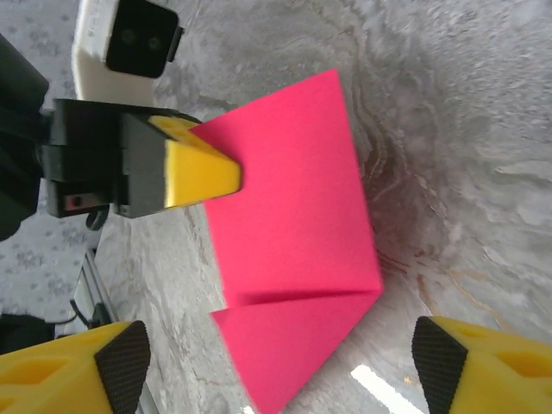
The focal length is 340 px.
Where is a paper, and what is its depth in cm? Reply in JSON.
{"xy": [291, 235], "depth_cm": 16.7}
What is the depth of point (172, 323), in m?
0.359
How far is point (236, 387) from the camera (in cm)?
25.7
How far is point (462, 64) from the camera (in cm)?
17.1
